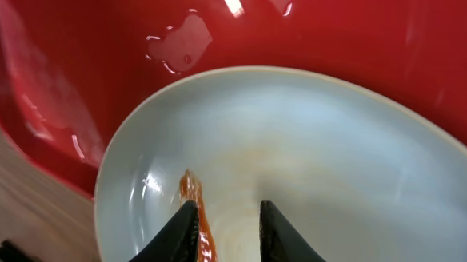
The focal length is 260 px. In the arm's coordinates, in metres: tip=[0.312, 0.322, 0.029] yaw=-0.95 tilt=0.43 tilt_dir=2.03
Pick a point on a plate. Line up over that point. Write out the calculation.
Plate: at (289, 137)
Spot straight below the gripper: (256, 170)
Error right in the picture ≈ 0.014 m
Error up in the picture ≈ 0.020 m
Picture right, in the arm's axes = (cos(yaw), sin(yaw)) = (cos(-0.95), sin(-0.95)) = (0.582, -0.813)
Picture up, in the arm's axes = (-sin(yaw), cos(yaw)) = (0.813, 0.582)
Move = error right × picture right + error up × picture up = 0.014 × (0.582, -0.813) + 0.020 × (0.813, 0.582) = (0.024, 0.000) m
New position = tip + move = (0.312, 0.322) + (0.024, 0.000) = (0.336, 0.322) m
Distance to move = √(0.024² + 0.000²) = 0.024 m
Lined up before moving (within 0.02 m)? 0.024 ≥ 0.02, so no
